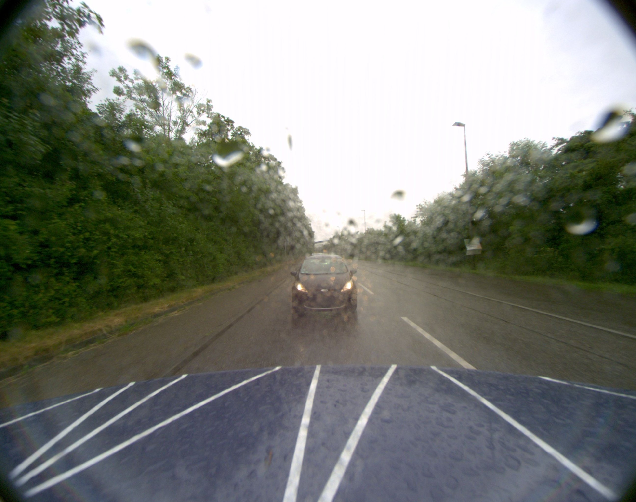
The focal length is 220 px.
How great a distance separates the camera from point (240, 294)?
369 inches

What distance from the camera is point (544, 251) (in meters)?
10.1

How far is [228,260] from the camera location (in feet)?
40.1

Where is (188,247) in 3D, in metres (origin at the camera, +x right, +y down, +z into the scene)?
(-5.28, -0.23, 9.01)

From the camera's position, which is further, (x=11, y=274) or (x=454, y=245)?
(x=454, y=245)

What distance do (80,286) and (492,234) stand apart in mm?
22973

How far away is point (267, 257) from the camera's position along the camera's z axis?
21.4 meters

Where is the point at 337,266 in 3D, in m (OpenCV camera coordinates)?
(0.72, 0.50, 8.91)

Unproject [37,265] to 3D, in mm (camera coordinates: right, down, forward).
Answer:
(-5309, 229, 4214)

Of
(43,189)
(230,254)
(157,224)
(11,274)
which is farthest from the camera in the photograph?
(230,254)

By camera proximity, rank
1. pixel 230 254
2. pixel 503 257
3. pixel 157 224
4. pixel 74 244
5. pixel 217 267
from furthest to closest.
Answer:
pixel 503 257 → pixel 230 254 → pixel 217 267 → pixel 157 224 → pixel 74 244

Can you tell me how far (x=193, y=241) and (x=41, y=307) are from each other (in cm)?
559

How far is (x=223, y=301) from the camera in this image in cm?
822

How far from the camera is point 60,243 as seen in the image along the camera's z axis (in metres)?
4.60

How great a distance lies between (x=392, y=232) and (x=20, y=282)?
32183 mm

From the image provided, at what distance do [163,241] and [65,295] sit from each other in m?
3.45

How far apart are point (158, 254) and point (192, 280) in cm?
208

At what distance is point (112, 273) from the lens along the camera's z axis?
574 cm

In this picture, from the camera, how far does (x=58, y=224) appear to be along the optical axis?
4.52 metres

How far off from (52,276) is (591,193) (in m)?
19.3

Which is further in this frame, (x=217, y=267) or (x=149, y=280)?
(x=217, y=267)

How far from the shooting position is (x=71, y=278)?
488 centimetres

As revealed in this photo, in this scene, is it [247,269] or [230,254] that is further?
[247,269]
